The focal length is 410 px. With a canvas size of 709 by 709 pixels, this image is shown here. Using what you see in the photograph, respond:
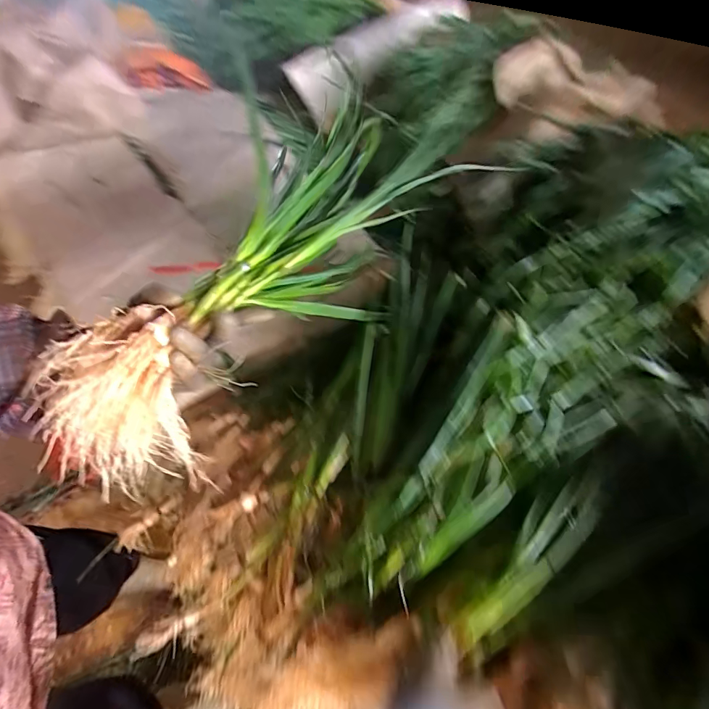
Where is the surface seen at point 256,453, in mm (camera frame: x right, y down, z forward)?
(-141, 142, 588)

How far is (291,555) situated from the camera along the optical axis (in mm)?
477

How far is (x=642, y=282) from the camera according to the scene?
63.1 cm

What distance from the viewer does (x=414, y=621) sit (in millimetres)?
420

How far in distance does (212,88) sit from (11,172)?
1.714 ft

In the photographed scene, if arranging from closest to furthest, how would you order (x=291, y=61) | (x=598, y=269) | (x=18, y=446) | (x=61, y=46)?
(x=598, y=269)
(x=61, y=46)
(x=291, y=61)
(x=18, y=446)

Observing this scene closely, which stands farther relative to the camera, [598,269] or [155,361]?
[598,269]

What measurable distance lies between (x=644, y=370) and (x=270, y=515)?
1.791 feet

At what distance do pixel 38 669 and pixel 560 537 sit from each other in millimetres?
669

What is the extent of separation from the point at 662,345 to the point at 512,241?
0.918 ft

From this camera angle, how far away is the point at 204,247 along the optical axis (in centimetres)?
79.3

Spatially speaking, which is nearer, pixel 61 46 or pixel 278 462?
pixel 278 462

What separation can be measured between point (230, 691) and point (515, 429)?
1.724 feet

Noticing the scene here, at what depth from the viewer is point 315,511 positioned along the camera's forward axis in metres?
0.49

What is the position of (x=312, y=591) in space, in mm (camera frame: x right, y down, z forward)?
(-47, 262, 453)

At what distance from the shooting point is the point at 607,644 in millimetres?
419

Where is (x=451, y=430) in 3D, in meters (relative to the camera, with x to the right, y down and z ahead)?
(0.109, 0.086, 0.462)

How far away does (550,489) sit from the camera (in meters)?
0.47

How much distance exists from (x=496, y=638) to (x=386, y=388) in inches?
11.45

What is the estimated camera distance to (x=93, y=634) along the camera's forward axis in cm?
94.4

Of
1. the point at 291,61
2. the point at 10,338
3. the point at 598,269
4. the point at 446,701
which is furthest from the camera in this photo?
the point at 291,61

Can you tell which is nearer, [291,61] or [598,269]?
[598,269]

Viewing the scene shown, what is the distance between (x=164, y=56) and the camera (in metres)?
1.09
